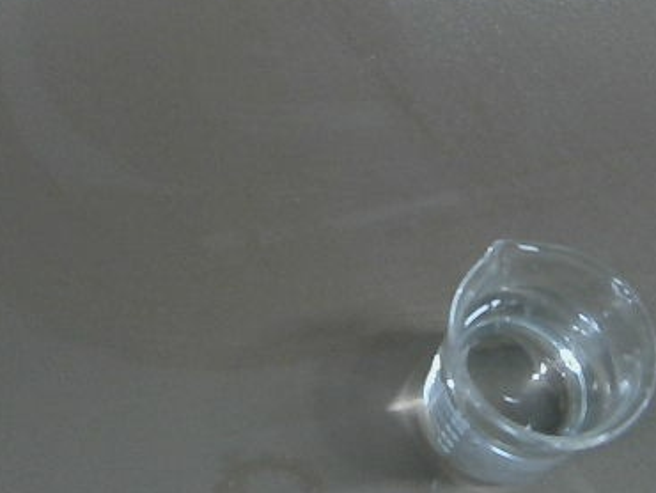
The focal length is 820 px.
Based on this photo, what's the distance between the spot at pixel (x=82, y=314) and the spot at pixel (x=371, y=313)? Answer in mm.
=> 89 mm
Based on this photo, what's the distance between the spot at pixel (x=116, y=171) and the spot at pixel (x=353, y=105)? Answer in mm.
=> 85 mm
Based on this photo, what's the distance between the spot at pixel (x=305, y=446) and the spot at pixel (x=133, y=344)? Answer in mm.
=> 60 mm
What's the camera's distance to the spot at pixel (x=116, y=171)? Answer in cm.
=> 27.8 cm
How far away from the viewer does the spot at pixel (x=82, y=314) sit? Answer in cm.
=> 25.5 cm
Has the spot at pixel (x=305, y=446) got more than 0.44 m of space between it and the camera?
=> No
